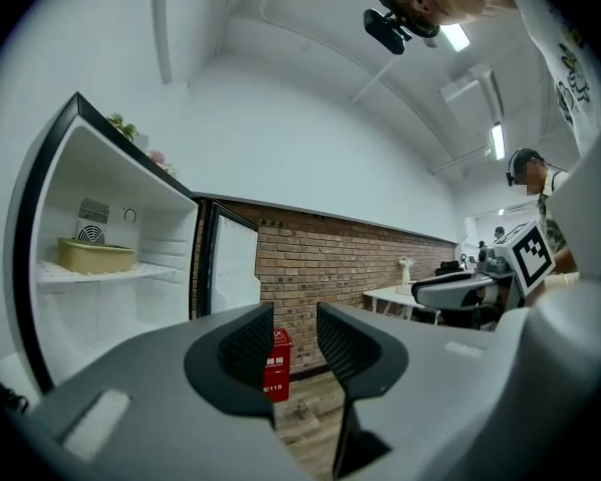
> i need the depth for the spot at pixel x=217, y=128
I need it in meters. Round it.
0.81
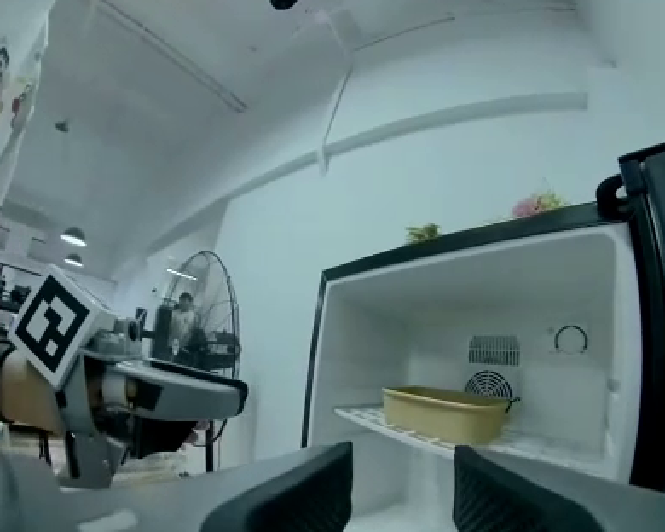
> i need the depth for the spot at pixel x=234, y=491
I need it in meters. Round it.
0.06
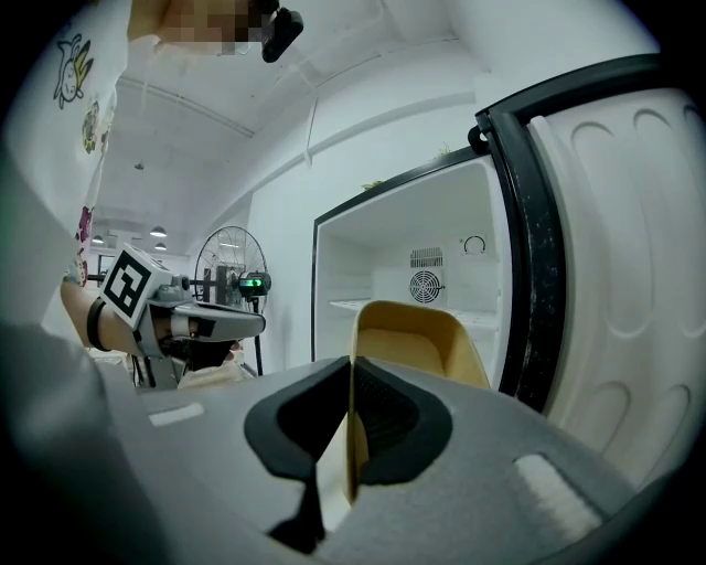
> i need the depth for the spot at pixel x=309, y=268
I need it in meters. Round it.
1.09
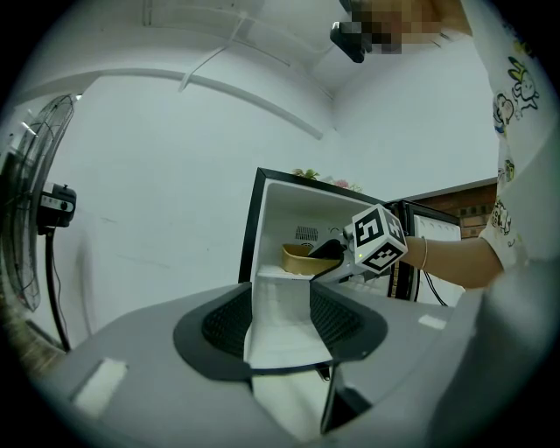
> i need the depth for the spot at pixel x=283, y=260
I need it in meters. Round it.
0.34
